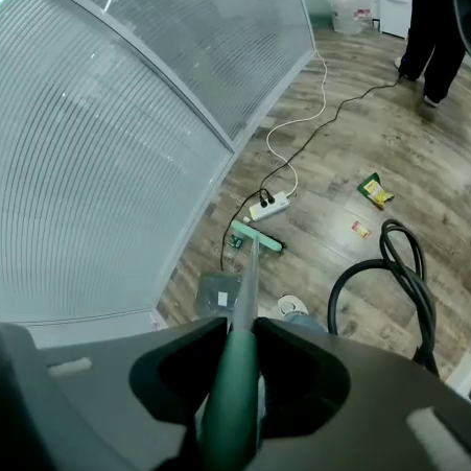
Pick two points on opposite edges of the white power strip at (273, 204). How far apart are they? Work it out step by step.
Physical span: about 19.4 cm
Edge pixels: (251, 215), (287, 198)
Span in pixels = sqrt((287 - 251)^2 + (215 - 198)^2) = 40 px
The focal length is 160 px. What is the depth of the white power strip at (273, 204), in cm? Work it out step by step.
Depth = focal length * physical span / span in pixels = 160 * 19.4 / 40 = 77.6 cm
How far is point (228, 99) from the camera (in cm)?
65.5
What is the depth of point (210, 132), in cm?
71.8
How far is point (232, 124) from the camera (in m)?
0.78
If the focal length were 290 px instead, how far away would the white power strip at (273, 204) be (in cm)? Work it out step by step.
Depth = focal length * physical span / span in pixels = 290 * 19.4 / 40 = 140.7 cm
